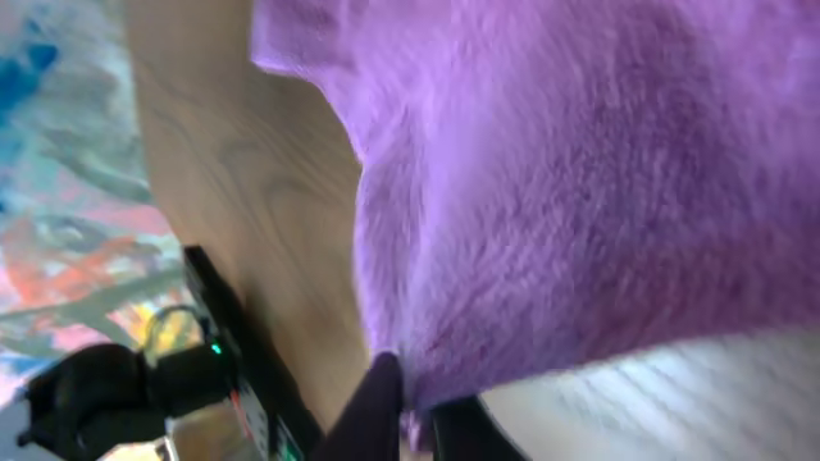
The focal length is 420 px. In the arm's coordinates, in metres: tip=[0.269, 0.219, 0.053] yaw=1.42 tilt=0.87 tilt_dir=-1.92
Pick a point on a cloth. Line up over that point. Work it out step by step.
Cloth: at (584, 133)
Spot straight below the gripper: (561, 299)
Offset right in the image: about 0.004 m
Offset up in the image: about 0.053 m
Image right, in the arm's axes = (cos(yaw), sin(yaw)) = (cos(1.42), sin(1.42)) = (0.150, 0.989)
Image up, in the arm's axes = (-sin(yaw), cos(yaw)) = (-0.989, 0.150)
Move = offset right * image right + offset up * image up = 0.004 * (0.150, 0.989) + 0.053 * (-0.989, 0.150) = (-0.052, 0.012) m
New position = tip + move = (0.269, 0.219) + (-0.052, 0.012) = (0.217, 0.231) m
Distance to move = sqrt((-0.052)^2 + 0.012^2) = 0.053 m
Lined up before the move (within 0.02 m)? 0.053 >= 0.02, so no
